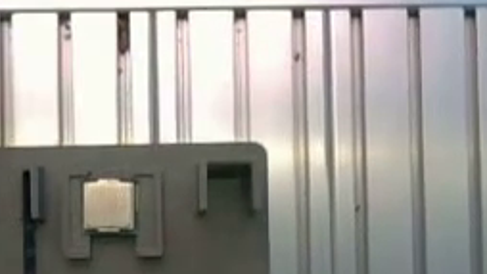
Input: Do you know how wide the small silver chip is, in inches? Number only.
Output: 1.3
Input: Compute the depth of the small silver chip in camera coordinates. Measure in inches. Number only.
Output: 19.5
